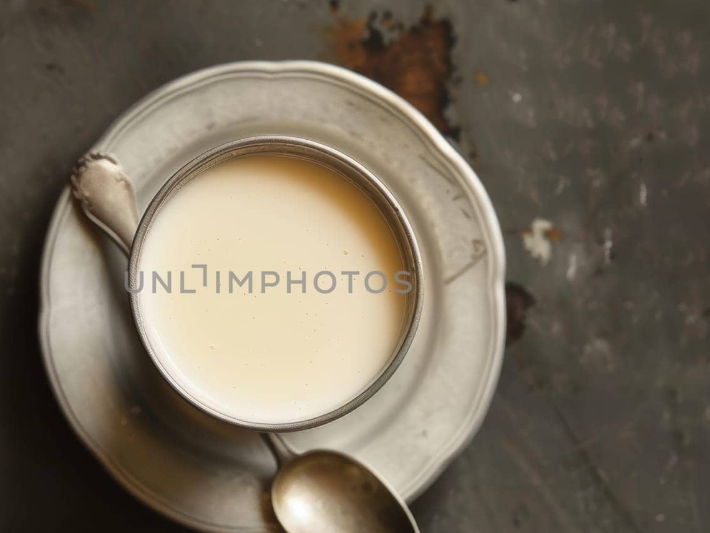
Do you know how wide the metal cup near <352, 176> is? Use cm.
about 8.2 centimetres
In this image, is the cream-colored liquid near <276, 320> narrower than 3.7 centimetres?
no
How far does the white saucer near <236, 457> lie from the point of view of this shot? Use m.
about 0.405 metres
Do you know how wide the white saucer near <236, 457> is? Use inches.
about 5.7 inches
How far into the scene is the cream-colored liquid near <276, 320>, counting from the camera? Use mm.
about 381 millimetres
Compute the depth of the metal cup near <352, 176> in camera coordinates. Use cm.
about 38.1 centimetres
